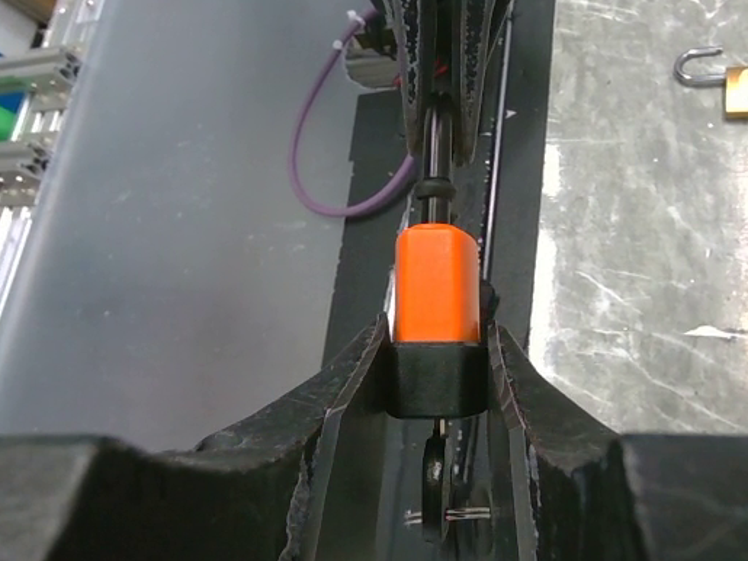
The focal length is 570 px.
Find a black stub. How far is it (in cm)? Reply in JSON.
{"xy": [440, 380], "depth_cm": 11.9}
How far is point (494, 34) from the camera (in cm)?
14.5
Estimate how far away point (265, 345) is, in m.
0.459
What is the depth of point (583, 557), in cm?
4.3
